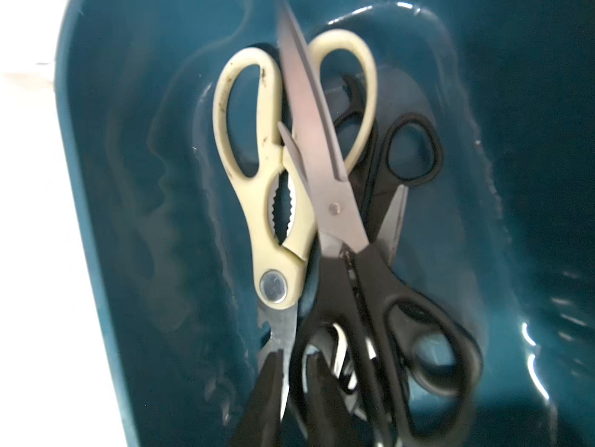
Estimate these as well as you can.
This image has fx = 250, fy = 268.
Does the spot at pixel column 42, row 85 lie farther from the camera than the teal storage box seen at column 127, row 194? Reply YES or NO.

YES

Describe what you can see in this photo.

The photo looks down into a container holding several pairs of scissors piled together. A large pair lies on top with its blades pointing towards the top of the photo, and others lie beside and beneath it. The area outside the container on the left is bright white.

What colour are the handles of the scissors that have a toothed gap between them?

The handles are a pale cream yellow.

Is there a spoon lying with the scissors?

No, there is no spoon to be seen among the scissors.

